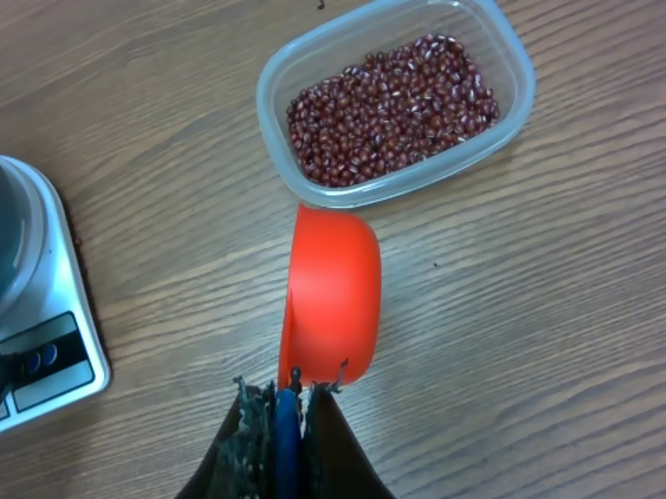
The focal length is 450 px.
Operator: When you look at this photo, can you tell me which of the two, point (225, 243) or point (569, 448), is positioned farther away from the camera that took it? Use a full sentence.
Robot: Out of point (225, 243) and point (569, 448), the one further from the camera is point (225, 243).
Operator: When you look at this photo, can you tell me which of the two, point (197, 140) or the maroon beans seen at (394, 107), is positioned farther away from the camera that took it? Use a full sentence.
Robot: Out of point (197, 140) and the maroon beans seen at (394, 107), the one further from the camera is point (197, 140).
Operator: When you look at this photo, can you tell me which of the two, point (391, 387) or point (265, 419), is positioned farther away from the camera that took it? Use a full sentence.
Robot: Out of point (391, 387) and point (265, 419), the one further from the camera is point (391, 387).
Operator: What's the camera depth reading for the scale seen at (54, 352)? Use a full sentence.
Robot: Measured from the camera, the scale seen at (54, 352) is 0.317 m away.
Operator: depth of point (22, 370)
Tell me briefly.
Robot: The scene depth at point (22, 370) is 0.317 m.
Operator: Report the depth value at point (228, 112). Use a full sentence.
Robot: From where the picture was taken, point (228, 112) is about 0.362 m away.
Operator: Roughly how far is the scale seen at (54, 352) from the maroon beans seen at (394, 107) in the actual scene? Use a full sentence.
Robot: Taking depth into account, the scale seen at (54, 352) and the maroon beans seen at (394, 107) are 0.300 m apart.
